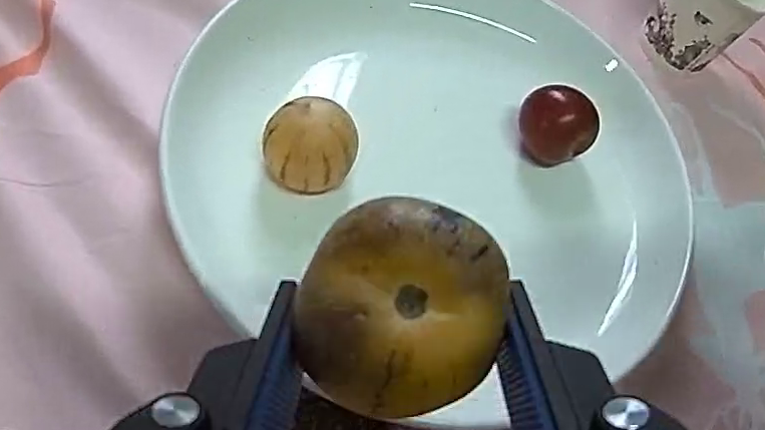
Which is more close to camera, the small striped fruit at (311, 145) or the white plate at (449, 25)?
The nearer one is the small striped fruit.
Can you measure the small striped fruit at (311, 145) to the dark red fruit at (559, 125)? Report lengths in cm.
About 12 centimetres apart.
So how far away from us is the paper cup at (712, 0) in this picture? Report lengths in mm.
About 335 millimetres from the camera.
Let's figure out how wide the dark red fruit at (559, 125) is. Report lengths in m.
It's about 0.04 metres across.
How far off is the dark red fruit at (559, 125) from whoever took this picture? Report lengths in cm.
30 centimetres from the camera.
